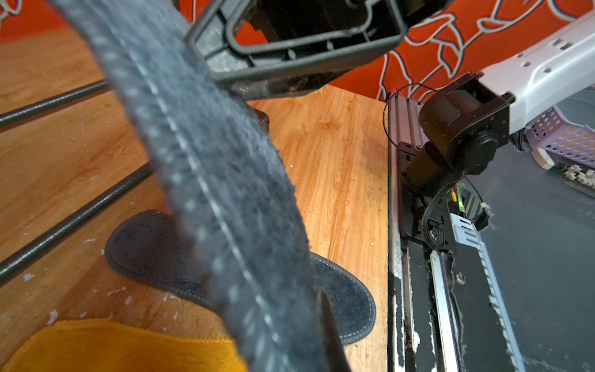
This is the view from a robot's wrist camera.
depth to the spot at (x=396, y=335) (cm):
22
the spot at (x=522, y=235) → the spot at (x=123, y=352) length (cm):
48
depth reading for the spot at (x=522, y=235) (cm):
33
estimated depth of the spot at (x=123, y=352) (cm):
17
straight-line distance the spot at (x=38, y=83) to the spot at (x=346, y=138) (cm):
50
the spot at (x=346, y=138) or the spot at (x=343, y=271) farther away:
spot at (x=346, y=138)
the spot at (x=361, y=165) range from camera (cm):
36
